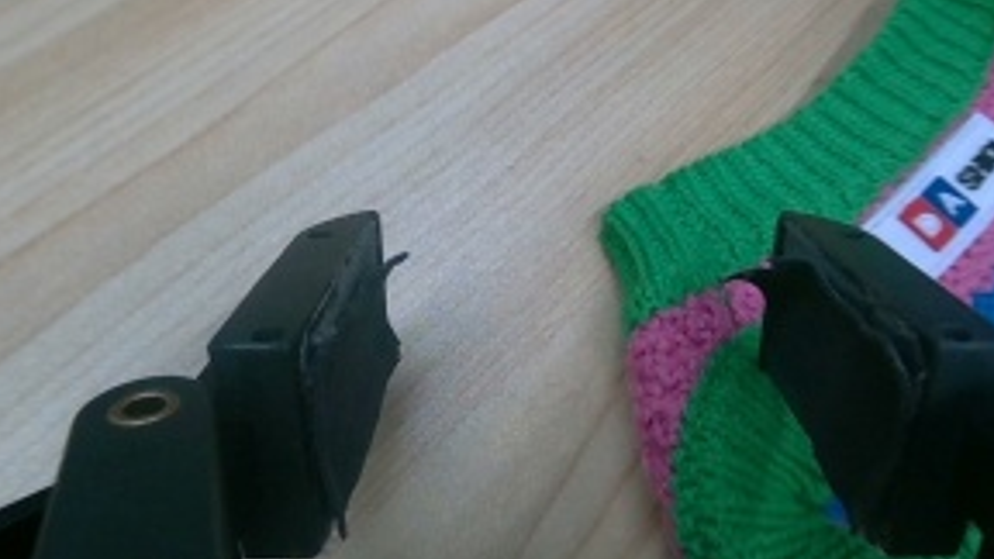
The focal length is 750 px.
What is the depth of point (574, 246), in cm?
12.6
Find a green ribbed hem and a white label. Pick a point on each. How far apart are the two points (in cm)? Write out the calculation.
Green ribbed hem: pixel (688, 226), depth ≈ 11.4 cm
White label: pixel (943, 205), depth ≈ 12.2 cm
Gap in the image plane ≈ 4.4 cm
Depth gap = 12.2 − 11.4 = 0.8 cm
Straight-line distance = √(gap in the image plane² + depth gap²) = √(4.4² + 0.8²) = 4.5 cm
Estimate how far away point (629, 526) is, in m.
0.107
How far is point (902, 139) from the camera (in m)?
0.131
